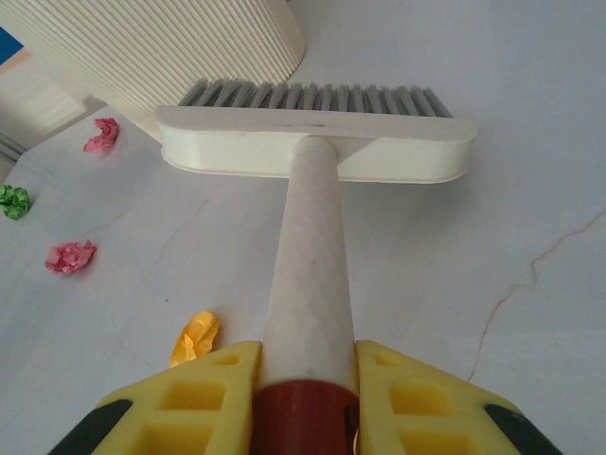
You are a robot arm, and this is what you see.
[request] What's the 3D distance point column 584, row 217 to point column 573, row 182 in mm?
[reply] 21 mm
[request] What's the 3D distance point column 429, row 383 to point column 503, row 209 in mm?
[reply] 156 mm
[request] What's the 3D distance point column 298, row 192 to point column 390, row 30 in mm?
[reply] 276 mm
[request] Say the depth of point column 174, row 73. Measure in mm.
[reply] 330 mm
